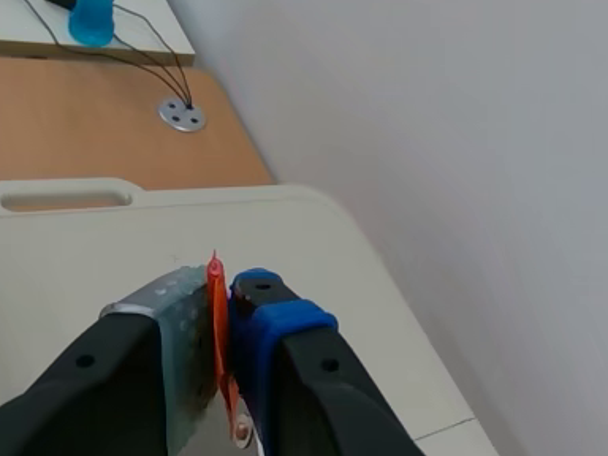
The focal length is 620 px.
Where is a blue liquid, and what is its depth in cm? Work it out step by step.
Pixel: (92, 21)
Edge pixels: (75, 9), (113, 19)
Size in pixels = √((113 - 75)² + (19 - 9)²) = 39 px
Actual size ≈ 5.7 cm
Depth = focal length × actual size / size in pixels = 620 × 5.7 / 39 = 90.6 cm
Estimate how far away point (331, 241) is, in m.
0.58
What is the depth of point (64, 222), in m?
0.47
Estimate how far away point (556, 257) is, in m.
0.60
